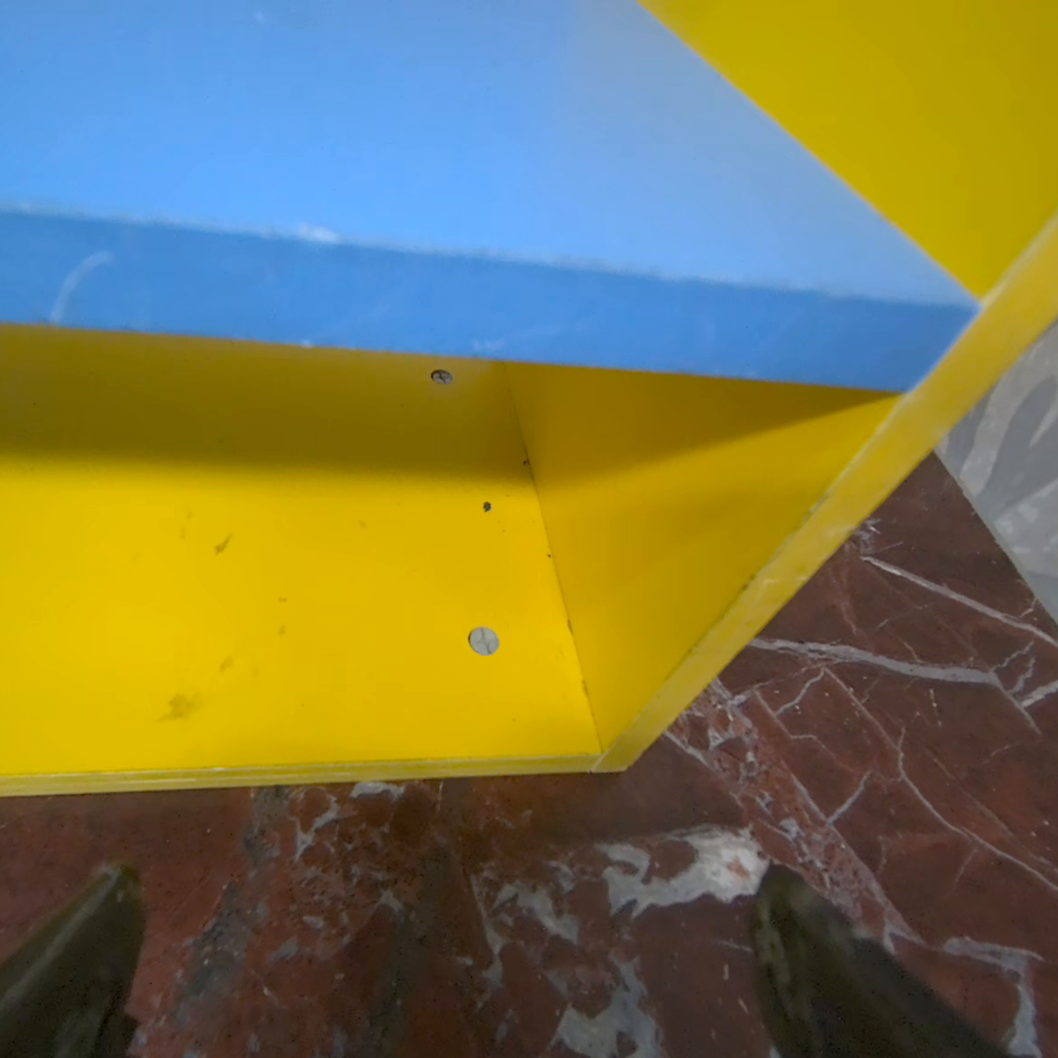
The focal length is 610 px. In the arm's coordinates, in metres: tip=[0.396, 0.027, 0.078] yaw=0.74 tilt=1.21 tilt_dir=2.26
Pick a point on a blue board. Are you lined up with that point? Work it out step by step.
Blue board: at (453, 177)
Spot straight below the gripper: (393, 979)
Gap right in the picture: about -0.008 m (measured parallel to the ground, though from here the point appears right of the landing spot)
Gap up in the picture: about 0.057 m
Picture right, in the arm's axes = (cos(yaw), sin(yaw)) = (cos(0.74), sin(0.74)) = (0.738, 0.674)
Picture up, in the arm's axes = (-sin(yaw), cos(yaw)) = (-0.674, 0.738)
Move = gap right * picture right + gap up * picture up = -0.008 * (0.738, 0.674) + 0.057 * (-0.674, 0.738) = (-0.044, 0.037) m
Target = tip + move = (0.396, 0.027) + (-0.044, 0.037) = (0.352, 0.064) m
Distance to move = sqrt((-0.044)^2 + 0.037^2) = 0.057 m
Lined up (within 0.02 m)? 0.057 >= 0.02, so no
